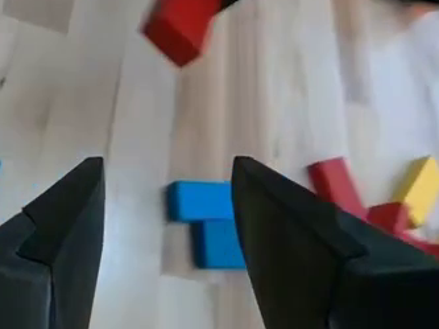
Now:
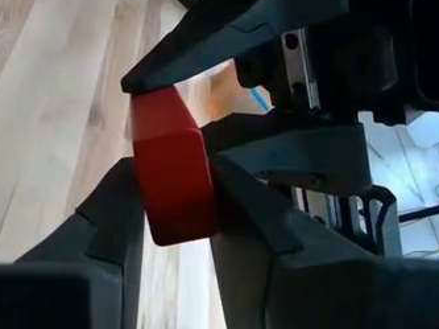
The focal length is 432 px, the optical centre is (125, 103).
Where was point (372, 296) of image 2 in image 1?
on the gripper
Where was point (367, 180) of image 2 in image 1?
moved
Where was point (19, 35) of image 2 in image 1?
out of view
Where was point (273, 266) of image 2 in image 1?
on the gripper
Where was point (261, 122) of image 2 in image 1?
moved
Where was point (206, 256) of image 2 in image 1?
[338, 82]
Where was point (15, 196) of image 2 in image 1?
[126, 44]
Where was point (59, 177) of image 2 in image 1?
hidden
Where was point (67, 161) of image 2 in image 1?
hidden
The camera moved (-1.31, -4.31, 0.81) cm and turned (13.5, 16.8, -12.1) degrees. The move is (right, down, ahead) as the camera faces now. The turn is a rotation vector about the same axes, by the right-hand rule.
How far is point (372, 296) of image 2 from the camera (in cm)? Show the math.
In image 1: it moves with the camera, so can't triangulate
Estimated depth: about 4.2 cm
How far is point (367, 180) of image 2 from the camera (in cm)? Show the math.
In image 1: it moved, so can't triangulate
Estimated depth: about 15.3 cm
